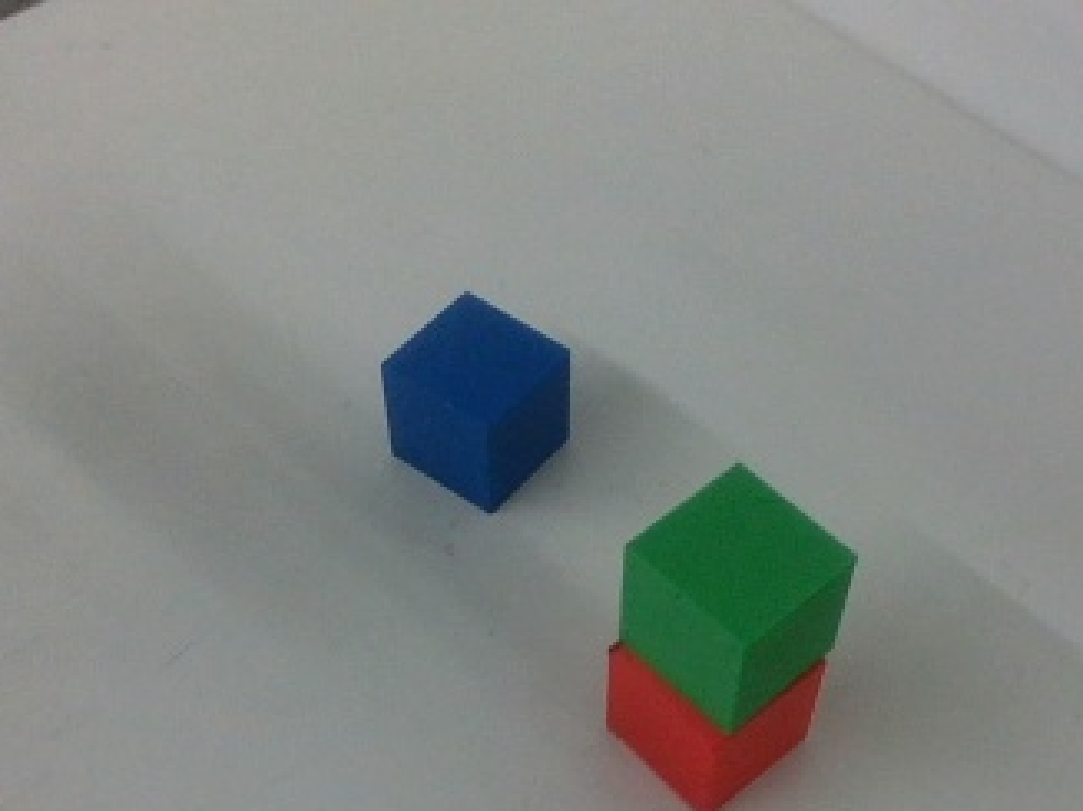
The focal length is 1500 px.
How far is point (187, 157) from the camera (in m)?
0.67
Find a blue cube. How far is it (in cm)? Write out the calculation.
Location: (481, 375)
Endpoints: (398, 352), (556, 448)
Size in pixels = sqrt((556 - 398)^2 + (448 - 352)^2) = 185 px
Physical size: about 7.1 cm
Distance from the camera = focal length * physical size / size in pixels = 1500 * 7.1 / 185 = 57.6 cm
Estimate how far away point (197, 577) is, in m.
0.55
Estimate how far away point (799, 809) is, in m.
0.51
